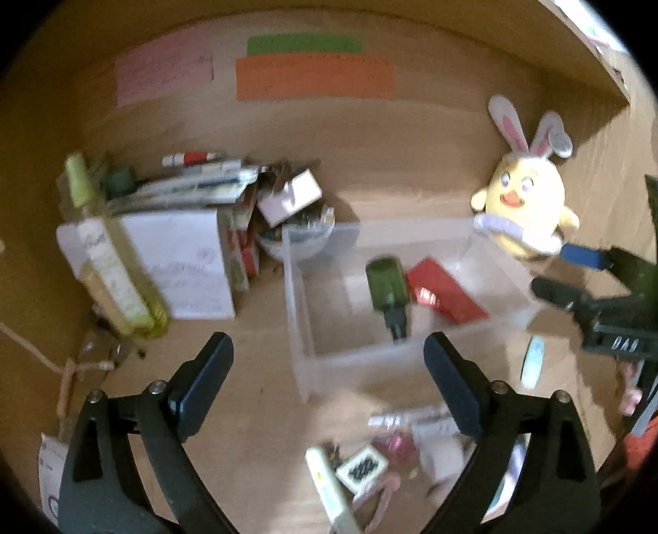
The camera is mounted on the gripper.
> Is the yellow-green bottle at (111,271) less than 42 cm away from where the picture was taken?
Yes.
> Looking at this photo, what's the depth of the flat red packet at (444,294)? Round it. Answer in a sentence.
The flat red packet at (444,294) is at a depth of 27 cm.
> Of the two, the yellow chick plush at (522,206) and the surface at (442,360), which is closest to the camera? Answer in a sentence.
Depth-wise, of the yellow chick plush at (522,206) and the surface at (442,360), the nearer is the surface at (442,360).
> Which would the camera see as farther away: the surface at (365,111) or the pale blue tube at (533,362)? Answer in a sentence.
Comparing the pale blue tube at (533,362) and the surface at (365,111), the more distant object is the surface at (365,111).
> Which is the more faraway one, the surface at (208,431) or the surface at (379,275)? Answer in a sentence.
As for the surface at (208,431) and the surface at (379,275), the farther away is the surface at (379,275).
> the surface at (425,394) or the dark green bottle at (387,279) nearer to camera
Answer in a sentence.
Comparing the surface at (425,394) with the dark green bottle at (387,279), the nearer to the camera is the surface at (425,394).
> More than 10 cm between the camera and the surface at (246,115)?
Yes.
